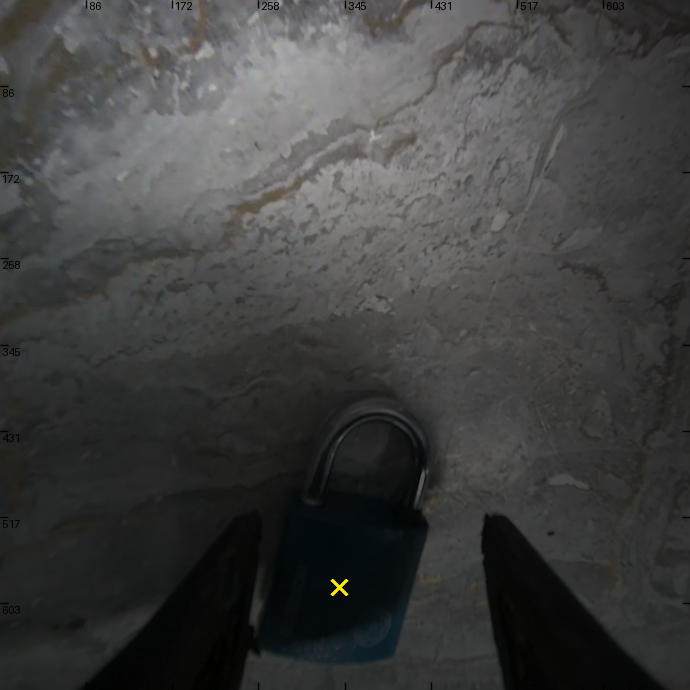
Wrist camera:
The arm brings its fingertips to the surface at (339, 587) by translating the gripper 8 mm left, 8 mm down and 4 mm back.
